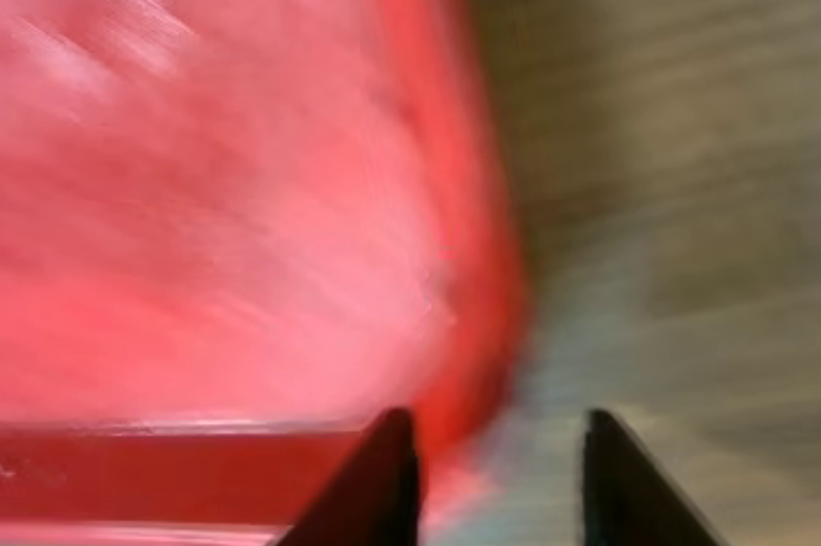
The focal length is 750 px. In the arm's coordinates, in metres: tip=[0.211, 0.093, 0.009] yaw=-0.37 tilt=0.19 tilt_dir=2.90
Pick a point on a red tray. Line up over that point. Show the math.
Red tray: at (65, 414)
Going straight down, the gripper lands at: (526, 338)
Error right in the image ≈ -0.089 m
Error up in the image ≈ -0.031 m
Image right, in the arm's axes = (cos(yaw), sin(yaw)) = (cos(-0.37), sin(-0.37)) = (0.932, -0.362)
Image up, in the arm's axes = (-sin(yaw), cos(yaw)) = (0.362, 0.932)
Move = error right * image right + error up * image up = -0.089 * (0.932, -0.362) + (-0.031) * (0.362, 0.932) = (-0.094, 0.003) m
New position = tip + move = (0.211, 0.093) + (-0.094, 0.003) = (0.117, 0.096) m
Length of the move = sqrt((-0.094)^2 + 0.003^2) = 0.094 m
Lined up to begin with (within 0.02 m)? 0.094 >= 0.02, so no
